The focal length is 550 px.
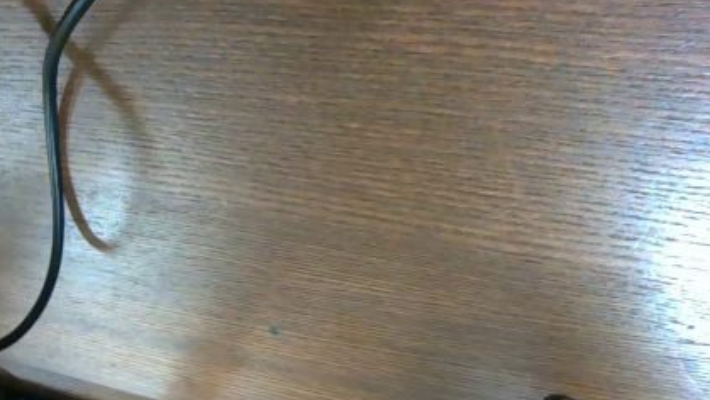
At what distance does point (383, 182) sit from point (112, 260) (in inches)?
4.96

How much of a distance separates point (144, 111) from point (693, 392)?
0.20 meters

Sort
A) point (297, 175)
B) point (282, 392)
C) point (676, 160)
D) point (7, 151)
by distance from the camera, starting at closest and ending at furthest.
point (676, 160) < point (297, 175) < point (7, 151) < point (282, 392)

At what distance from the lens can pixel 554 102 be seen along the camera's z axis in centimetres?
15.6

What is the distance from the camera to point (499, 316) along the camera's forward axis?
0.19m

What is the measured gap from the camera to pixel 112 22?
0.566 feet

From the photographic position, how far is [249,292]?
21.5 cm

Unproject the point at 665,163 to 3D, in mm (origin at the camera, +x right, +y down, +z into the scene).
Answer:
(81, -9, 158)

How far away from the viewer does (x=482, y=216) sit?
6.97 inches

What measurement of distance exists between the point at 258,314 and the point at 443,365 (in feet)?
0.24

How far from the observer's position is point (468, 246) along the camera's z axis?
0.18 metres

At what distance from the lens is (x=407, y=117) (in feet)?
0.55

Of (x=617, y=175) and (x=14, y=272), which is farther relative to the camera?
(x=14, y=272)

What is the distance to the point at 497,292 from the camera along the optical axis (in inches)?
7.44

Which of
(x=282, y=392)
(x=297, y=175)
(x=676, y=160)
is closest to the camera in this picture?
(x=676, y=160)

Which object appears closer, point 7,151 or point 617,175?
point 617,175

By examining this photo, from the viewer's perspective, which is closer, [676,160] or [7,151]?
[676,160]

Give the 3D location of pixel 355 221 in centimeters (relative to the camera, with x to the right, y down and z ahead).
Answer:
(-0.1, 0.7, 18.8)

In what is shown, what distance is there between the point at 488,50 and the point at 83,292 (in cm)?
20.0

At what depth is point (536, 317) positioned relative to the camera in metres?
0.19

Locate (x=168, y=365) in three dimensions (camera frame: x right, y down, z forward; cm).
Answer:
(-8.8, 7.9, 25.0)

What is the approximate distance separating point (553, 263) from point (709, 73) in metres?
0.07
